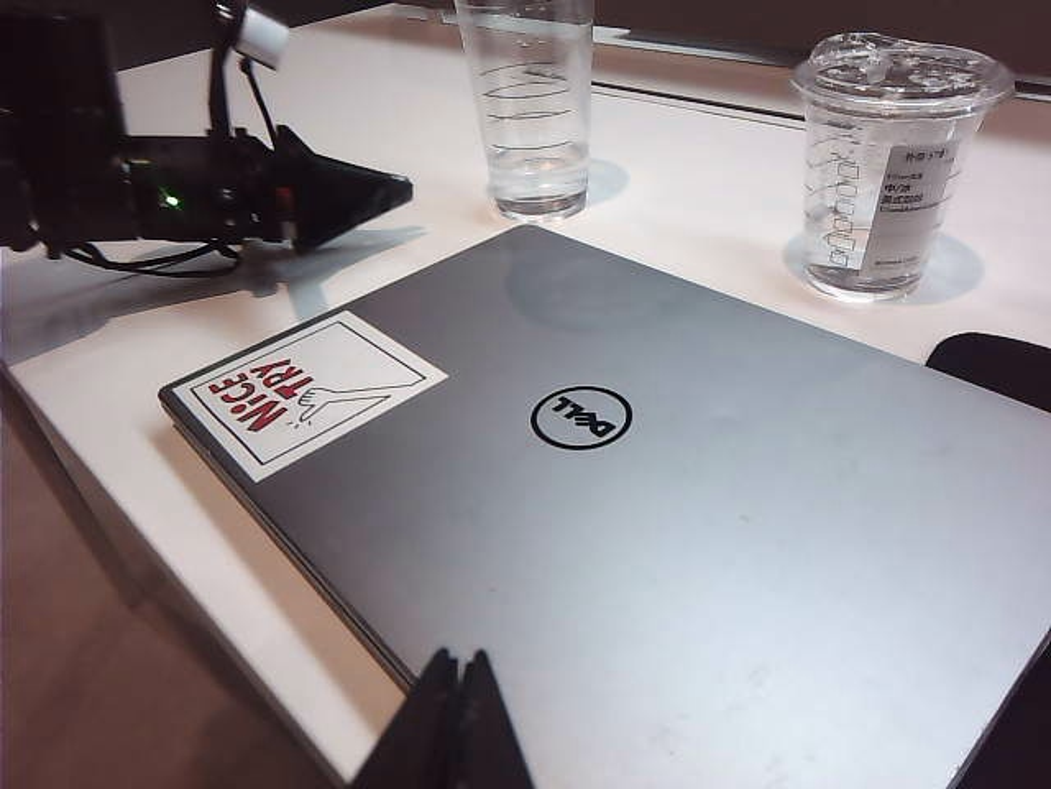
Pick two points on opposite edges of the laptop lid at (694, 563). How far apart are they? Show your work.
Physical size ≈ 32.9 cm
Opposite edges: (181, 380), (1016, 679)
Size in the image = sqrt((1016 - 181)^2 + (679 - 380)^2) = 887 px
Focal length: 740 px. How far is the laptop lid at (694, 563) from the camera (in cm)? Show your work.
Distance from the camera = focal length * physical size / size in the image = 740 * 32.9 / 887 = 27.4 cm
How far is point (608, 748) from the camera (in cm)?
18.9
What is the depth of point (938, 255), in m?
0.42
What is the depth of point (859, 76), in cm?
34.1
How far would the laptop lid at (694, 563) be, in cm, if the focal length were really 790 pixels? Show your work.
Distance from the camera = focal length * physical size / size in the image = 790 * 32.9 / 887 = 29.3 cm
